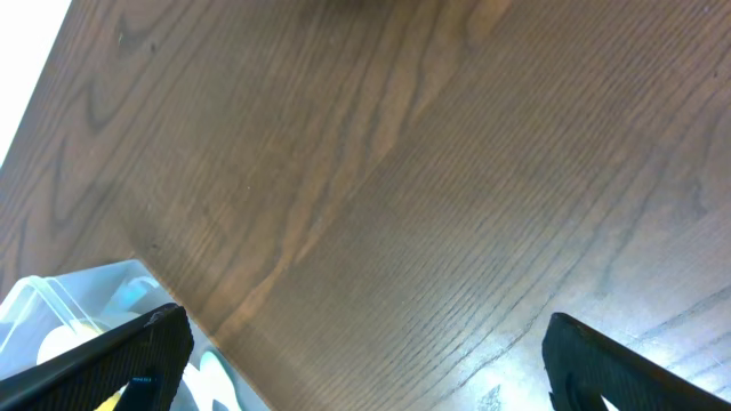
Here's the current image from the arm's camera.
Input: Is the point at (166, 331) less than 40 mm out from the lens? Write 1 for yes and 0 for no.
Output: 0
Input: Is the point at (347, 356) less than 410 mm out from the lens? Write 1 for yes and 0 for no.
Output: 1
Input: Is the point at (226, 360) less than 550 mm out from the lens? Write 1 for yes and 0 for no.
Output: 1
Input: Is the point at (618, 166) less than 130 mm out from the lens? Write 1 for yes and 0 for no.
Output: 0
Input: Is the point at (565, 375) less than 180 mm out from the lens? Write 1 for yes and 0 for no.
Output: 1
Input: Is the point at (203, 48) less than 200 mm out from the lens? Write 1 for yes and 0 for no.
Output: 0
